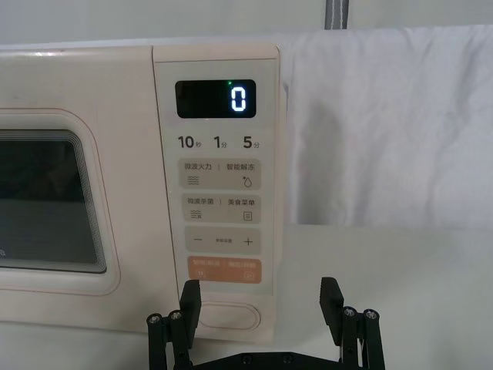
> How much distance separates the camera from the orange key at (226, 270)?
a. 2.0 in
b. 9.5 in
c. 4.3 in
b
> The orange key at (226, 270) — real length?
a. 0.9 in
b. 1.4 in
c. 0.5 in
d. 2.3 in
d
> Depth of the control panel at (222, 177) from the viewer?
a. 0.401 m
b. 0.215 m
b
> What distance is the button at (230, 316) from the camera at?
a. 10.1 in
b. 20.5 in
a
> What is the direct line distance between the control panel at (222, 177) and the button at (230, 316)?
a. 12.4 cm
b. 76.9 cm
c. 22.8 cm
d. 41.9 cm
a
